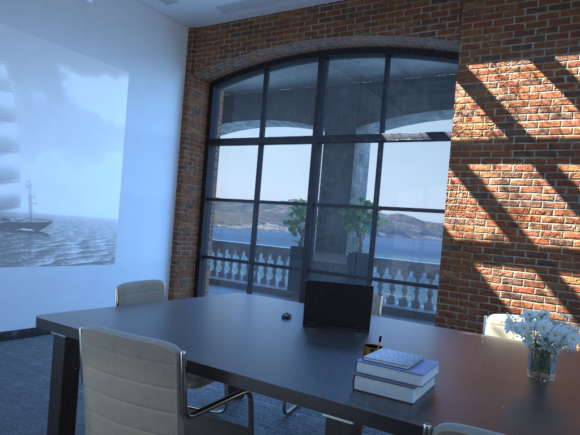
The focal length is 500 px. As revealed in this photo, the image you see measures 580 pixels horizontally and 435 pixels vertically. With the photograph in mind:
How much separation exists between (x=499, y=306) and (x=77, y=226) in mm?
4555

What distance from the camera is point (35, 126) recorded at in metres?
5.19

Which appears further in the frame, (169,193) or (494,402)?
(169,193)

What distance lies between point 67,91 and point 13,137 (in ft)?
2.68

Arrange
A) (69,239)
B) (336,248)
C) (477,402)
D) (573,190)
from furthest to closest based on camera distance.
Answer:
(336,248) > (69,239) > (573,190) > (477,402)

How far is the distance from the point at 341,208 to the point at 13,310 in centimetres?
377

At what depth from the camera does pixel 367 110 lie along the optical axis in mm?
5997

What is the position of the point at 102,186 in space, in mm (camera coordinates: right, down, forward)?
(-2219, -608, 5932)

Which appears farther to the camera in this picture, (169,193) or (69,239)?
(169,193)

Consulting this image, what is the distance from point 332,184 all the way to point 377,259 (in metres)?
1.10

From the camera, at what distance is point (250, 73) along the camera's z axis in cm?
687

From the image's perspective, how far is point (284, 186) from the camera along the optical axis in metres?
6.59

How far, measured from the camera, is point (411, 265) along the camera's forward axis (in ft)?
18.6

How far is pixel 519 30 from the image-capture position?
15.4 feet

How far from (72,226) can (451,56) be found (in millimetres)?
4575

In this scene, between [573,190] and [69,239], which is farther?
[69,239]

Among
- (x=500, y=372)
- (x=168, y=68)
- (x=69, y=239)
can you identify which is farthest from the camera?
(x=168, y=68)

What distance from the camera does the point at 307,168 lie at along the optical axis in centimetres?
641

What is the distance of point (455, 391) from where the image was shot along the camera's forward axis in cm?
193

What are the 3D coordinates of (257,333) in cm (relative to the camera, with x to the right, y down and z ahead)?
(-17, 51, 265)

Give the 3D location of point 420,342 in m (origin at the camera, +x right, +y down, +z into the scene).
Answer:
(0.72, 0.58, 2.77)

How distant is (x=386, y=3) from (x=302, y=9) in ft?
3.48

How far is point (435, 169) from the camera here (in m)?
5.55
